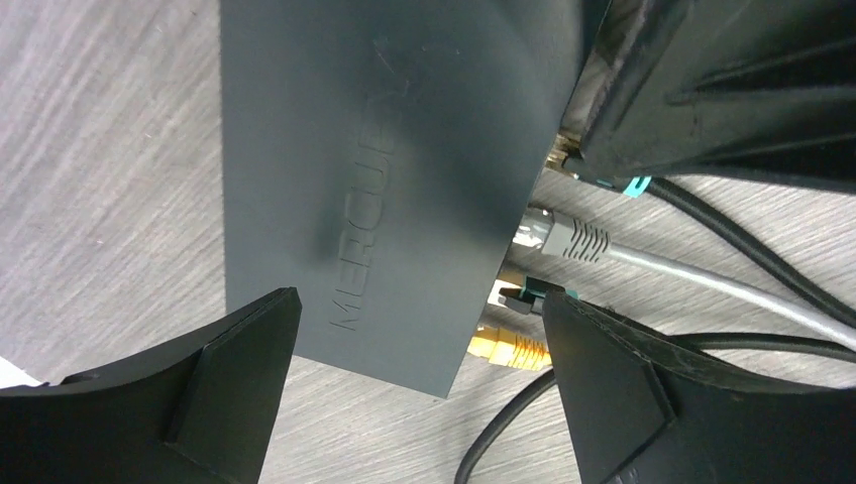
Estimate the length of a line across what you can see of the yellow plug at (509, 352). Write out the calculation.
Real size ≈ 1.4 cm
Opposite edges: (507, 365), (514, 332)
Size in pixels = √((514 - 507)² + (365 - 332)²) = 34 px
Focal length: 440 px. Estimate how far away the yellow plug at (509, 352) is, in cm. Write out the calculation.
Depth = focal length × real size / size in pixels = 440 × 1.4 / 34 = 18.1 cm
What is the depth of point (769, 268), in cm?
15.6
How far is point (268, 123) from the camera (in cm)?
13.4
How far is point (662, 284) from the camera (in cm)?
17.2
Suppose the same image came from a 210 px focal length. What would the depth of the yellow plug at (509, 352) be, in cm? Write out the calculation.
Depth = focal length × real size / size in pixels = 210 × 1.4 / 34 = 8.6 cm
